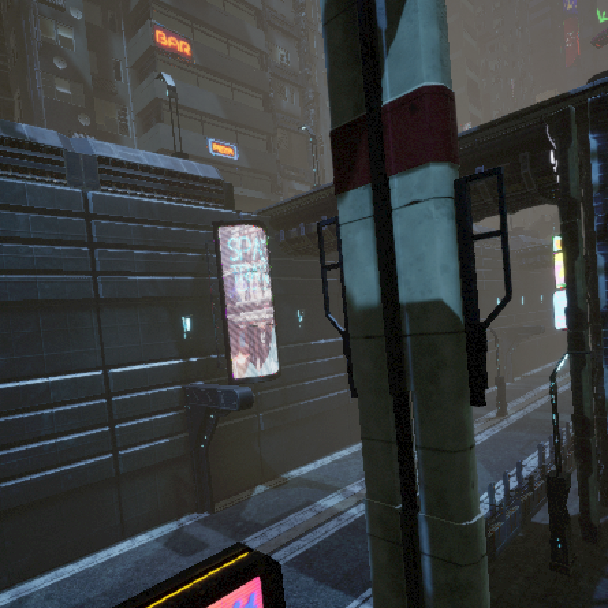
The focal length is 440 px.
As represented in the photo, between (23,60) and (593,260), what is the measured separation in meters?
29.4

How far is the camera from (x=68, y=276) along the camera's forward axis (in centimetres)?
1484

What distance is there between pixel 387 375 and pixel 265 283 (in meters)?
13.5

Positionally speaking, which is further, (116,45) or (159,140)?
(116,45)

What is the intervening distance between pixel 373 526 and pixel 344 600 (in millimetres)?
4326

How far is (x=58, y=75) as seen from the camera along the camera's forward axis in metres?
26.2

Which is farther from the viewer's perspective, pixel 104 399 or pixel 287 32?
pixel 287 32

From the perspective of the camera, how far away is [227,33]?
32.4m

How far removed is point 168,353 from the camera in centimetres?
1694

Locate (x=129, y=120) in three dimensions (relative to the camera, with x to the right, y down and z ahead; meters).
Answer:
(-11.00, -11.52, 30.23)

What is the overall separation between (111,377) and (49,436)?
8.08 ft

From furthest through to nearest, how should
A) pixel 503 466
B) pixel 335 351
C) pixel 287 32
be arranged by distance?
pixel 287 32, pixel 335 351, pixel 503 466

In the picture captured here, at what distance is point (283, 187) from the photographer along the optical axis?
38590 mm

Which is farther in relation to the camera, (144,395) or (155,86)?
(155,86)

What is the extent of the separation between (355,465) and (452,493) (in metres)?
14.4

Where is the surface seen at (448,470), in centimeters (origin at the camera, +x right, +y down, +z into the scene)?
(225, 259, 640)

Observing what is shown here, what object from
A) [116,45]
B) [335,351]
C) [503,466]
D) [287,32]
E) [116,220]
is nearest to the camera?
[116,220]

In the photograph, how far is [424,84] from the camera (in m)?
6.52

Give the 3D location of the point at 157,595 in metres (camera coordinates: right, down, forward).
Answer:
(-1.15, 2.33, 3.41)

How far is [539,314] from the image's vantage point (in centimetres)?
4438

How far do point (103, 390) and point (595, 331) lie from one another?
1621 cm

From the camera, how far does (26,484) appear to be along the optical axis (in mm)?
13325

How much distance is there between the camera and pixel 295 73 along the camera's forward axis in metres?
38.3
